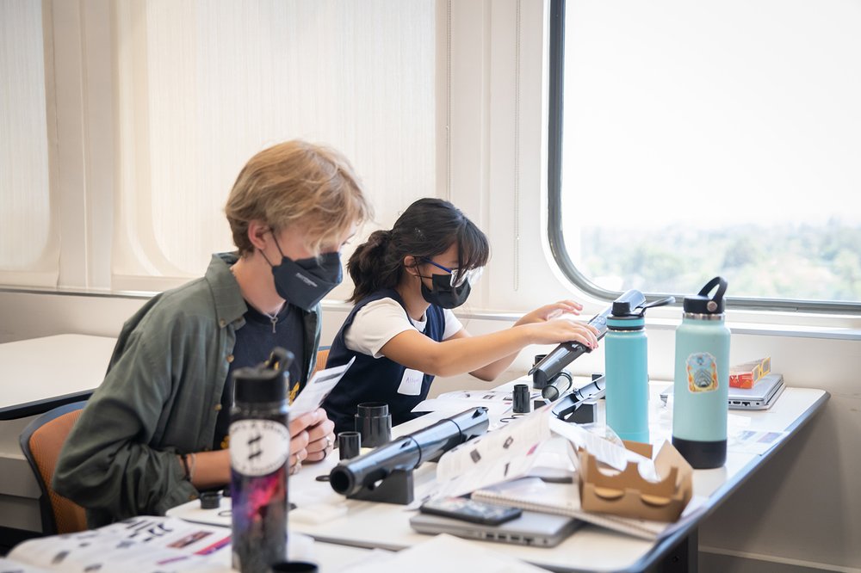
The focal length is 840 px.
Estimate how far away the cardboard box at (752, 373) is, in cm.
228.5
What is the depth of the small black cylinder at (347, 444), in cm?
157.9
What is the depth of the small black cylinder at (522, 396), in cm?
202.9
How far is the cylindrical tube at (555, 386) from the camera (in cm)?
218.2
